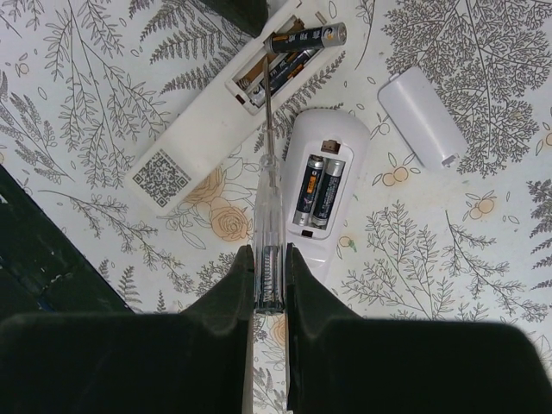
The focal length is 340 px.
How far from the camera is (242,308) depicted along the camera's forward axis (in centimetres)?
8.3

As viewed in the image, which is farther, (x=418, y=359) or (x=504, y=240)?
(x=504, y=240)

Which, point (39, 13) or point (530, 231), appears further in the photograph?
point (530, 231)

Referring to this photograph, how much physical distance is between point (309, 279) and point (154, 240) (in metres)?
0.175

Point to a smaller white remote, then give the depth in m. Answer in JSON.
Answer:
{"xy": [323, 185], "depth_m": 0.201}

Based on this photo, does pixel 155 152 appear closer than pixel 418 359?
No

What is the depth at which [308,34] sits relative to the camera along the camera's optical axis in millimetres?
163

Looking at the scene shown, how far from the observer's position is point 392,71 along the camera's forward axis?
0.192 metres

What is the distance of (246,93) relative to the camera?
7.23 inches

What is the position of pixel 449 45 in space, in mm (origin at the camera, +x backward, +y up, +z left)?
(-185, 91, -96)

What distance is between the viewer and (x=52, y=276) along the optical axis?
0.271 metres

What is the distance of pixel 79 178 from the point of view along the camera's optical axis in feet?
0.762

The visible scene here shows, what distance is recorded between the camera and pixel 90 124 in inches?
8.55

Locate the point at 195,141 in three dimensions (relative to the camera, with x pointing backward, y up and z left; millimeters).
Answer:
(-195, 40, 47)

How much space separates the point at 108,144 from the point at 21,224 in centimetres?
10.4

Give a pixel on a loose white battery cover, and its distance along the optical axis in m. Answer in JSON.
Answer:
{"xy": [423, 116], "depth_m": 0.194}

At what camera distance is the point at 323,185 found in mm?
201

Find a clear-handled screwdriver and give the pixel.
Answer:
(268, 216)

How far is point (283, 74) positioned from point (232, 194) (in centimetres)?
8.6

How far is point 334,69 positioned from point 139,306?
0.228 metres

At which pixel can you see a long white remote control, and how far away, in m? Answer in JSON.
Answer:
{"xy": [203, 142], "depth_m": 0.195}
